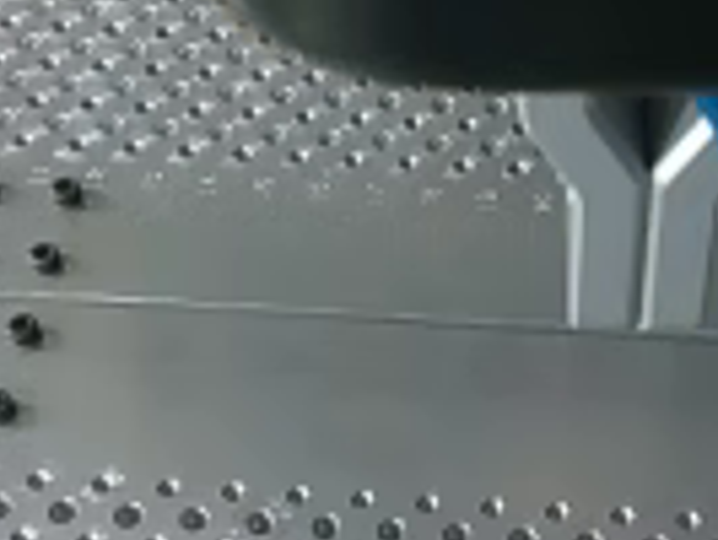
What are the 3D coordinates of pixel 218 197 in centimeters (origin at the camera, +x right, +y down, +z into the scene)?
(-4.9, -2.6, 58.5)

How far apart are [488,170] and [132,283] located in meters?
0.131

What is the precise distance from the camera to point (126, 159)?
23.55 inches

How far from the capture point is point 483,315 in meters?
0.545

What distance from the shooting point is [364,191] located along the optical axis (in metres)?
0.582

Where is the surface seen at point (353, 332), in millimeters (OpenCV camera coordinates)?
(-2, 20, 544)

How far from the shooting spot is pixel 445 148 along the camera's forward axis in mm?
592

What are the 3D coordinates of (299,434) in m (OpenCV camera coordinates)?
(-0.018, 0.052, 0.520)

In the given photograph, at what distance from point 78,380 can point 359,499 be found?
0.101 meters

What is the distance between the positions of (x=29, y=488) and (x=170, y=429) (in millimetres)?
45

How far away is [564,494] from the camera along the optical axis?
0.501m

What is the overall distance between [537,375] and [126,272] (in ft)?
0.474

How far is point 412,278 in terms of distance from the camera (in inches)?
21.91

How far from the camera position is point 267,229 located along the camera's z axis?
1.883ft

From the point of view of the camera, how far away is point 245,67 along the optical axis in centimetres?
62.4

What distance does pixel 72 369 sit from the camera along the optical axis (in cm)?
54.2
